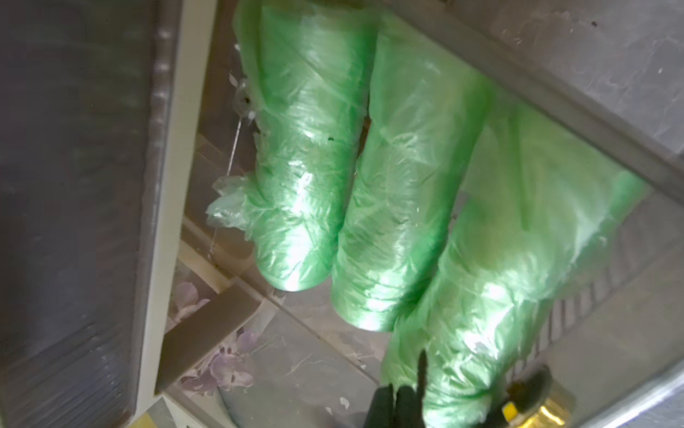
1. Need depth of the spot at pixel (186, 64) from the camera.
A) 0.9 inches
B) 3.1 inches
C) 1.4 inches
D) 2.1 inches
B) 3.1 inches
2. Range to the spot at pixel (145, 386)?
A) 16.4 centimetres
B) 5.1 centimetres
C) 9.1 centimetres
A) 16.4 centimetres
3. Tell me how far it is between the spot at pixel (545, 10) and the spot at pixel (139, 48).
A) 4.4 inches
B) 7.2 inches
B) 7.2 inches
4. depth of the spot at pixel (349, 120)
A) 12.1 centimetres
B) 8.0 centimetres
A) 12.1 centimetres
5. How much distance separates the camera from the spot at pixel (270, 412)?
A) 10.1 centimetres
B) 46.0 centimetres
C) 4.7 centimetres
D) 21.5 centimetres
B) 46.0 centimetres
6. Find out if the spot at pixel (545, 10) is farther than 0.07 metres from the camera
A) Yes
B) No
A) Yes
